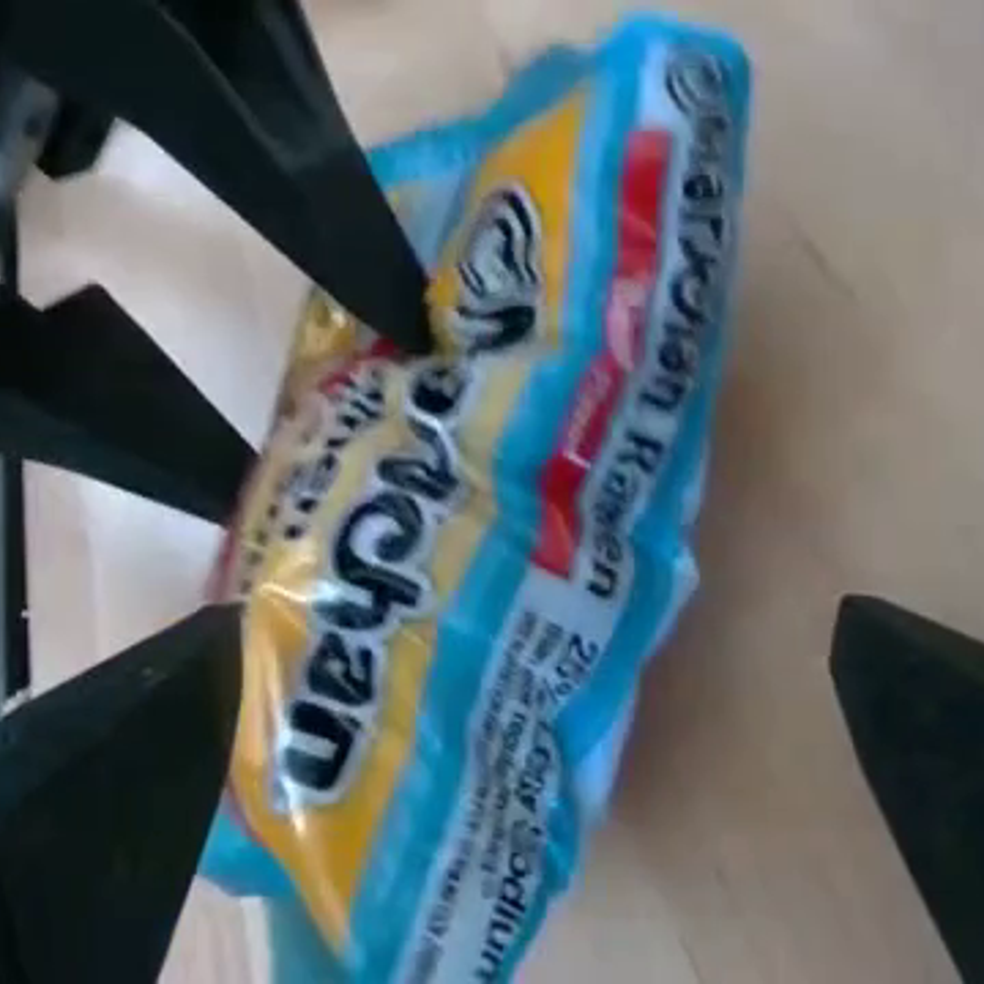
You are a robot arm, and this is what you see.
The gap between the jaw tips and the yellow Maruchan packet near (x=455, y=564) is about 0.6 inches.
